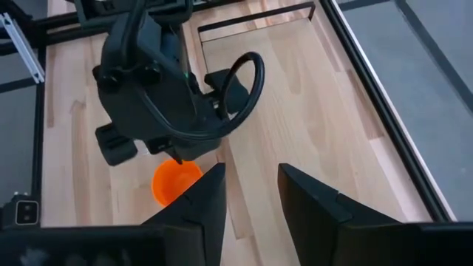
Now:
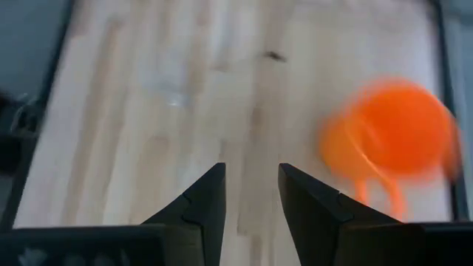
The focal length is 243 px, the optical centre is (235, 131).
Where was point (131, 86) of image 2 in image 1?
hidden
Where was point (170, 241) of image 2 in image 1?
on the gripper
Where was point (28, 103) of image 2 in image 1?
[24, 196]
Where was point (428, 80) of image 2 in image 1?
[342, 60]
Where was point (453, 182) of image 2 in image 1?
[392, 129]
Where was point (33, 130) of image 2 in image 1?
[34, 220]
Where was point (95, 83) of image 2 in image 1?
[77, 159]
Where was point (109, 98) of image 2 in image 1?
[93, 167]
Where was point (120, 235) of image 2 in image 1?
on the gripper
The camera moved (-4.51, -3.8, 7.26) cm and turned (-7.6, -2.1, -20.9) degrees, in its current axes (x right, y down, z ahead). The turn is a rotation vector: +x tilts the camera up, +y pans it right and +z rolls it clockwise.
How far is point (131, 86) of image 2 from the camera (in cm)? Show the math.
Same point in image 1: hidden, so can't triangulate
Estimated depth ≈ 44.8 cm
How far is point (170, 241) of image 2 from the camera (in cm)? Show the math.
Same point in image 1: it moves with the camera, so can't triangulate
Estimated depth ≈ 3.5 cm
